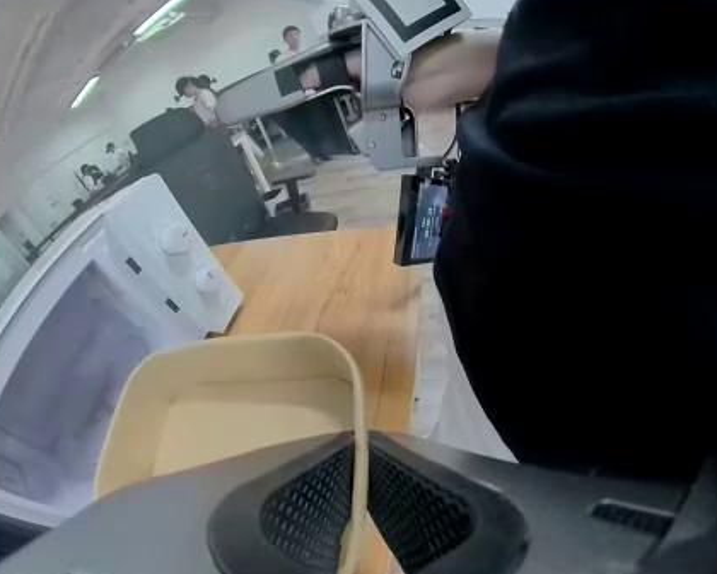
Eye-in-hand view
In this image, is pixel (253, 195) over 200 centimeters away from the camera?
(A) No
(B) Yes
(A)
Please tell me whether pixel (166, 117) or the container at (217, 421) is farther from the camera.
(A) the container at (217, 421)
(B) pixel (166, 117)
(B)
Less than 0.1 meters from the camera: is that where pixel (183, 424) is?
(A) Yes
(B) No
(B)
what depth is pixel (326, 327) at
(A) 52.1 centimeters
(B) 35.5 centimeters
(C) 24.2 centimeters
(B)
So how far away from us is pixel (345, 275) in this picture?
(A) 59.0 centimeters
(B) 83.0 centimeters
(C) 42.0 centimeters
(C)
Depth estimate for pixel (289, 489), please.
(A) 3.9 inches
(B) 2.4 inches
(B)
